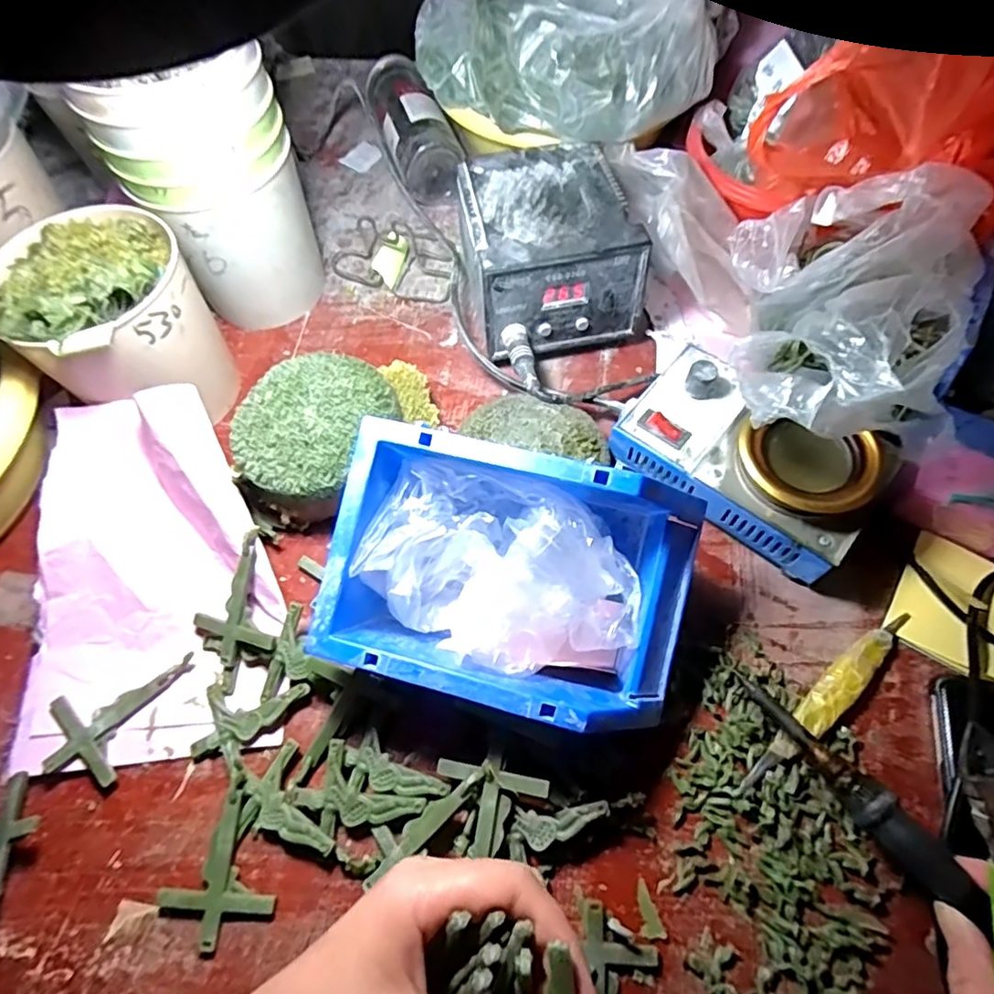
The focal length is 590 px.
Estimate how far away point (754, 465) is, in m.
0.343
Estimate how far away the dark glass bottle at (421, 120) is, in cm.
55.0
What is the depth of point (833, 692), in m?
0.323
